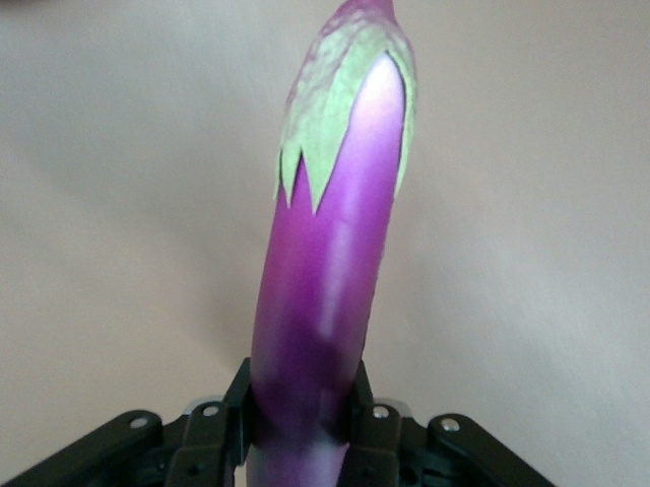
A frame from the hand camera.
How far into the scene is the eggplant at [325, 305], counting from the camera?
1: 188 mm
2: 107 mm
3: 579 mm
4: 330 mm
2
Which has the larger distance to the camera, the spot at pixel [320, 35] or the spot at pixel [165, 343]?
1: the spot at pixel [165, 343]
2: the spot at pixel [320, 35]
1
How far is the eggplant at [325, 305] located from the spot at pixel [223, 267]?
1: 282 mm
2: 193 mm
2
